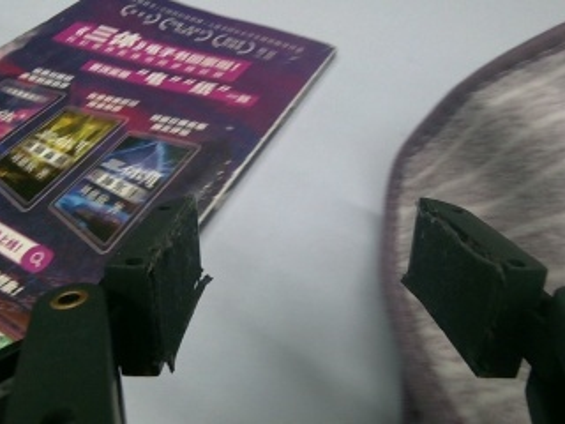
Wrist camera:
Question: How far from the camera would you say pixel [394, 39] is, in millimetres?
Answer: 265 mm

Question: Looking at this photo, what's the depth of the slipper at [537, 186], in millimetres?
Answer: 150 mm

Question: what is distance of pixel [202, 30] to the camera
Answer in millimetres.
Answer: 256 mm

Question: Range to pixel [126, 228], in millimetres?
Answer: 164 mm

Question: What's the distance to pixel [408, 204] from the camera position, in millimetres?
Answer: 176 mm

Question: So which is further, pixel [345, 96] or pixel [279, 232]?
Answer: pixel [345, 96]

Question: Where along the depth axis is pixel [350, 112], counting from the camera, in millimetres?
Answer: 220 mm

